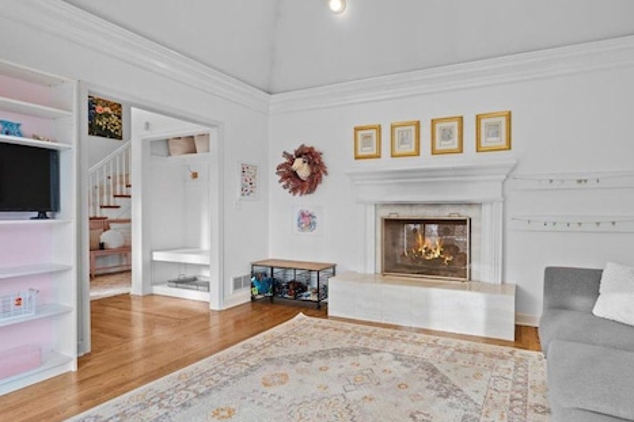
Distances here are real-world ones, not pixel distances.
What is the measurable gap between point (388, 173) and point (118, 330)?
2982 mm

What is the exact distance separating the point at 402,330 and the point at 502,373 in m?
1.09

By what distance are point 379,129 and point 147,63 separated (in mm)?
2330

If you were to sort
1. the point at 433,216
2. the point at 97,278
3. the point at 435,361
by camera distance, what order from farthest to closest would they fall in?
1. the point at 97,278
2. the point at 433,216
3. the point at 435,361

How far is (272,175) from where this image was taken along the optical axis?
499cm

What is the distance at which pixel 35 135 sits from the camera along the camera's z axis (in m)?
2.87

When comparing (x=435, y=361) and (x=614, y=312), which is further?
(x=435, y=361)

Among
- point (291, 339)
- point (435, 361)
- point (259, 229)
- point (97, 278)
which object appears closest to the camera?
point (435, 361)

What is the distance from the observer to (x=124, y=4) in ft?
10.2

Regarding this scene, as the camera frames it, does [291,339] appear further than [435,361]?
Yes

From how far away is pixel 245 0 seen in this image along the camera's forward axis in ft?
12.0

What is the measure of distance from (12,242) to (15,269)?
7.8 inches

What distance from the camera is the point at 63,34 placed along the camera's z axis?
295 cm

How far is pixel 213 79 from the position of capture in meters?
4.14

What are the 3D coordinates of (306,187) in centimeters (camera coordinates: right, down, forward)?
(-10, -28, 460)

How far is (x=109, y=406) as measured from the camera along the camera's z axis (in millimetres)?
2285

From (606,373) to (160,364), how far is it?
9.04 feet

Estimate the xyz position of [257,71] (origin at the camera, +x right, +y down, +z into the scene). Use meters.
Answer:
(-0.66, -1.61, 4.47)

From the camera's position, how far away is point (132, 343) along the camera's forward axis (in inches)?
132

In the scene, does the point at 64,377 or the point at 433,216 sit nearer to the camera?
the point at 64,377

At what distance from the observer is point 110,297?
5102 mm

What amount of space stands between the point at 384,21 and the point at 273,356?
3158 millimetres

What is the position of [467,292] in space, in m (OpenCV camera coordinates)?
(1.36, 0.73, 3.26)
